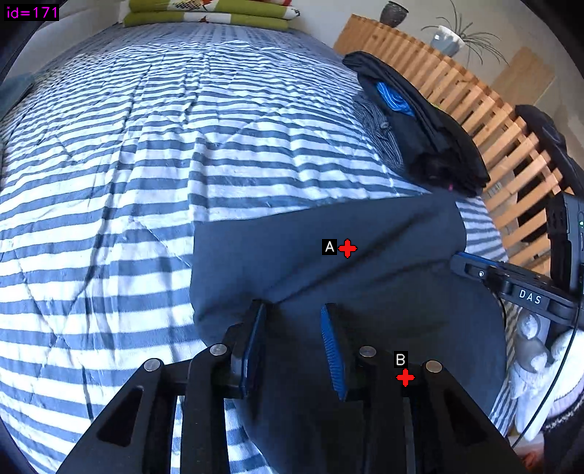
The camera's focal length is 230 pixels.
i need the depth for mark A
Approximately 14.4 cm.

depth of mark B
Approximately 6.4 cm.

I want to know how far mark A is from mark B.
Approximately 9.3 cm.

